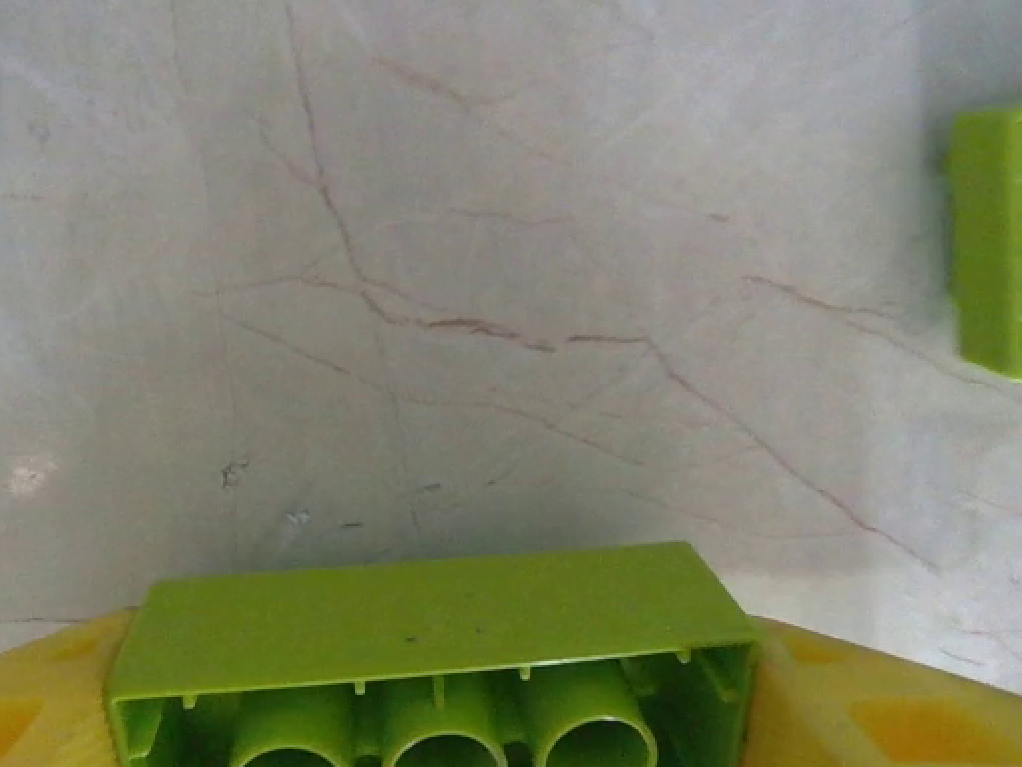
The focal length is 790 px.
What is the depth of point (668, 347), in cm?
10.1
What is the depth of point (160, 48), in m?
0.086
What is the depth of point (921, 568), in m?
0.114
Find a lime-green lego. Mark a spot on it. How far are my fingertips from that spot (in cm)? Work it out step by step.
Where the fingertips would meet: pixel (439, 661), depth ≈ 9.3 cm
Lime-green lego: pixel (552, 696), depth ≈ 8.2 cm
Forward = object depth - fingertip depth = 8.2 - 9.3 = -1.1 cm
Right of the fingertips ≈ 1.2 cm
Down from the fingertips ≈ 0.0 cm
Straight-line distance = √(forward² + right² + down²) = √((-1.1)² + 1.2² + 0.0²) = 1.6 cm
